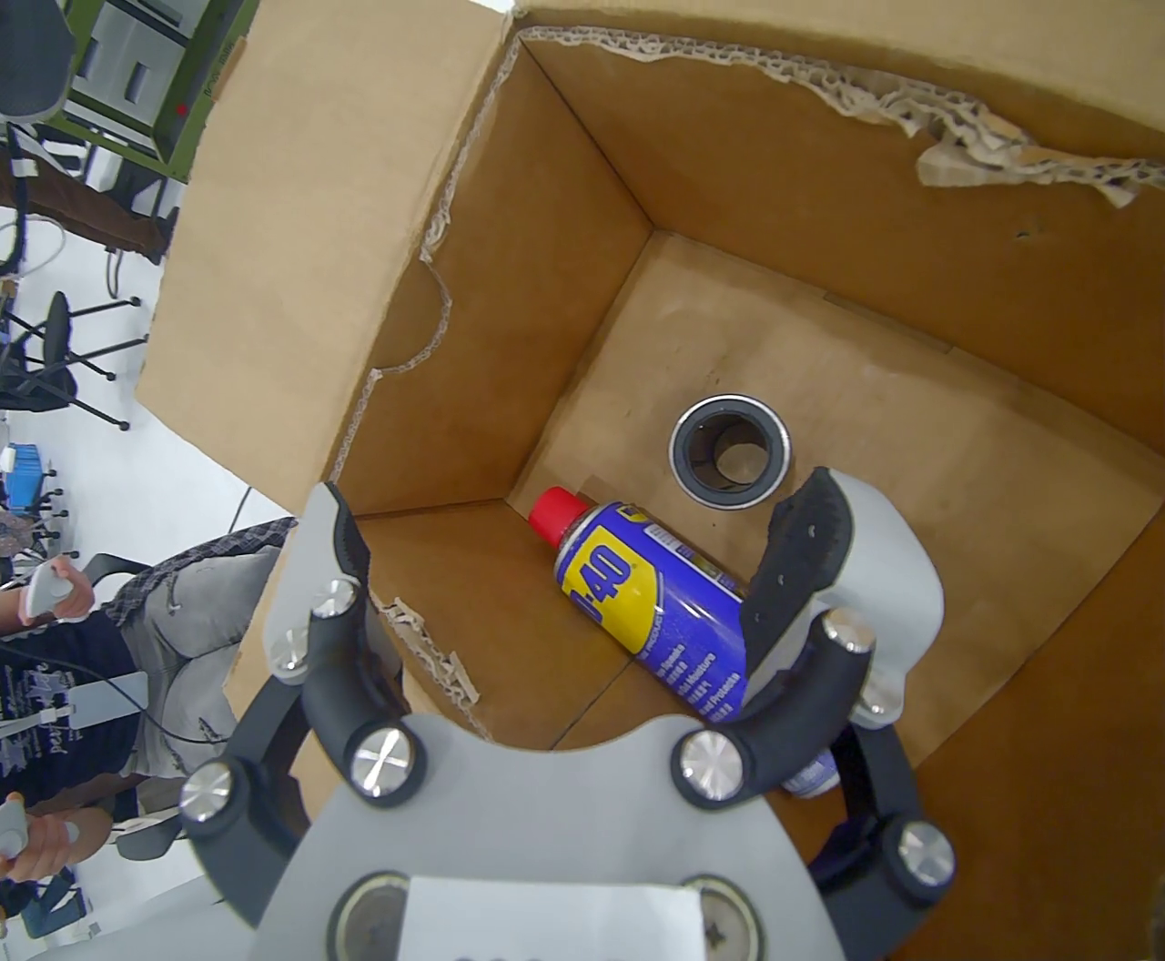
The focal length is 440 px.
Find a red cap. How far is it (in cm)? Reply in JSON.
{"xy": [552, 515], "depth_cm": 25.9}
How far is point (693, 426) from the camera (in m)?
0.21
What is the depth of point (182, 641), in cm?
69.4
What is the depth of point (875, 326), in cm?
21.5
